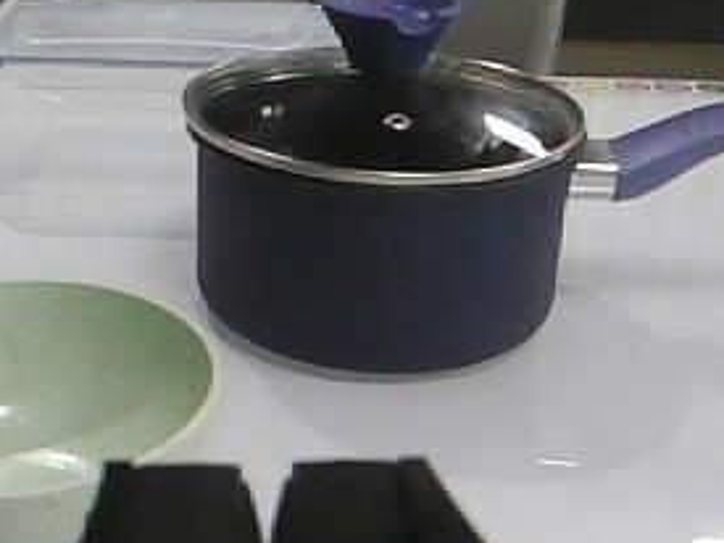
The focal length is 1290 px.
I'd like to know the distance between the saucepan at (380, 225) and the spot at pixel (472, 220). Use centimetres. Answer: 3.7 cm or so.
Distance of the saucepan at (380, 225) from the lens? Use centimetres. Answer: Approximately 50.0 cm.
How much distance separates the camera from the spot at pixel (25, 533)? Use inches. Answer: That's 14.4 in.
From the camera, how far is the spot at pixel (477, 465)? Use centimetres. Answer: Roughly 48.8 cm from the viewpoint.
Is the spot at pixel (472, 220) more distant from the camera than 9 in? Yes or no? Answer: Yes.
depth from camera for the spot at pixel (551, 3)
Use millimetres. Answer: That's 1262 mm.
